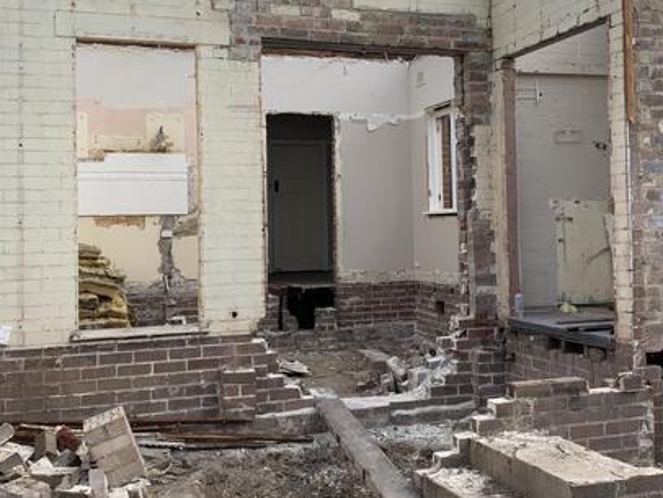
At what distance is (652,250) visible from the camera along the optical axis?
723 cm

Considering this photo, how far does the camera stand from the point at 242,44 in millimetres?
8282

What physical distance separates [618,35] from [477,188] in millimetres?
2613

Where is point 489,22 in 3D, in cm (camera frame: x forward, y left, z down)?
(923, -183, -263)

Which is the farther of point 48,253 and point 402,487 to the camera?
point 48,253

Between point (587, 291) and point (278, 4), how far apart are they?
4919 millimetres

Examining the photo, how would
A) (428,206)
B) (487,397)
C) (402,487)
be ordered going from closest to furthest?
(402,487) → (487,397) → (428,206)

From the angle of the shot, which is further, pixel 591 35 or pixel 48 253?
pixel 591 35

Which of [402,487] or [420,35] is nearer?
[402,487]

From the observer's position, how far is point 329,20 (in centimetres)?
858

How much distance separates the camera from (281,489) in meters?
6.82

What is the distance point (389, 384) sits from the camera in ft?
32.7

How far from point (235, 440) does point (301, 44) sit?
4141 millimetres

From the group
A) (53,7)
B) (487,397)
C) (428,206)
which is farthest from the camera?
(428,206)

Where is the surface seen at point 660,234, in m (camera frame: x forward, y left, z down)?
(7.25, -2.97, -0.13)

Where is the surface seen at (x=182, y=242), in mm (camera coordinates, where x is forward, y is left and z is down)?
(13495, 2473, -114)

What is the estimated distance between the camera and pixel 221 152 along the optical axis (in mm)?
8211

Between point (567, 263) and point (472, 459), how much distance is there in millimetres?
4293

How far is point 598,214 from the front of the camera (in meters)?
9.86

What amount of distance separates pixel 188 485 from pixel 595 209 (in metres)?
5.89

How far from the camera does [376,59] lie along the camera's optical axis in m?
14.1

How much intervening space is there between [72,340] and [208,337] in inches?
50.8

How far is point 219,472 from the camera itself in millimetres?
7046
